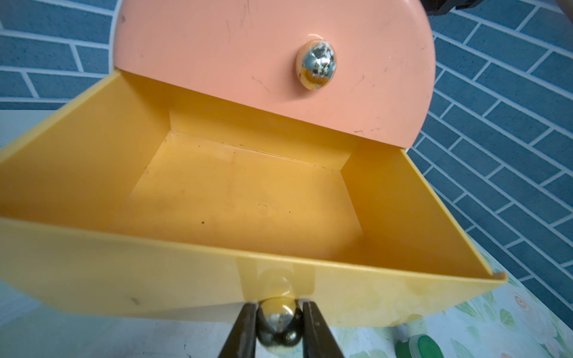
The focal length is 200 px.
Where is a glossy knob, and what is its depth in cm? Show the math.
Position in the image: (315, 63)
Endpoints: (296, 70), (335, 57)
Span in pixels = √((335 - 296)² + (70 - 57)²) = 41 px
Real span ≈ 2.2 cm
Depth = focal length · real span / span in pixels = 200 · 2.2 / 41 = 10.7 cm
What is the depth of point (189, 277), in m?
0.08
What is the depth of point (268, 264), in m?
0.08
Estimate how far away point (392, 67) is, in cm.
12.3
